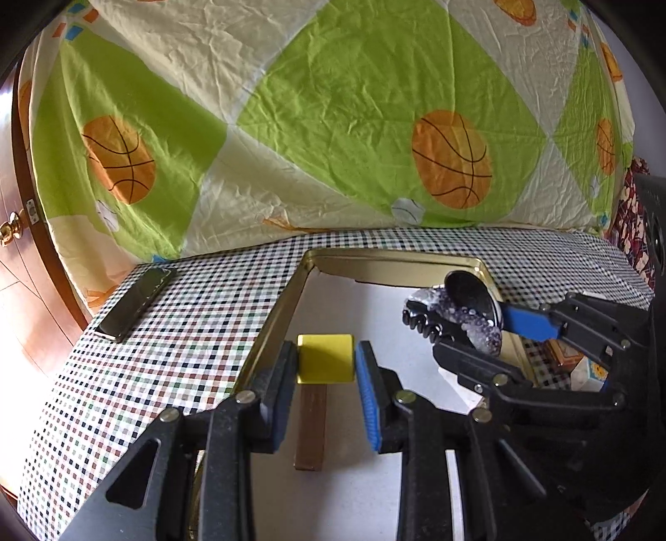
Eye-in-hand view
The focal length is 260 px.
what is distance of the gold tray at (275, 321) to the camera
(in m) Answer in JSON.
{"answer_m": 0.209}
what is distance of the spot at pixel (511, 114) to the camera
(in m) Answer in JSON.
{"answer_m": 0.262}
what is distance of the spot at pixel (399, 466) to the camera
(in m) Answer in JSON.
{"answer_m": 0.129}
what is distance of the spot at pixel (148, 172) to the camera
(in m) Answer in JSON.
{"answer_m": 0.285}
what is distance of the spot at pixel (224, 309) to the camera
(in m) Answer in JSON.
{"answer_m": 0.281}
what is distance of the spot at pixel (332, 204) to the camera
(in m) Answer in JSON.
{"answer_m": 0.376}
